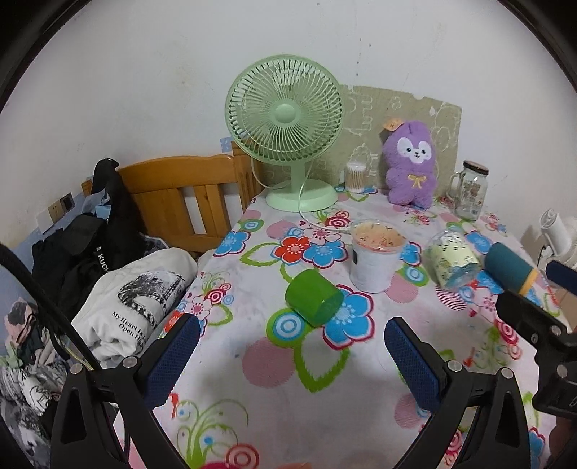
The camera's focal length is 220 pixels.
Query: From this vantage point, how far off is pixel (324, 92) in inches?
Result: 12
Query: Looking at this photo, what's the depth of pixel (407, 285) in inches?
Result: 11
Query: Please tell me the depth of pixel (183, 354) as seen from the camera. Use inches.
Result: 3
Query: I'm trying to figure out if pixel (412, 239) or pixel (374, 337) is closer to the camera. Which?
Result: pixel (374, 337)
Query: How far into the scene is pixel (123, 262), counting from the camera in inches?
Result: 26
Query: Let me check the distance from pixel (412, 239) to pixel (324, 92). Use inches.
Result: 12
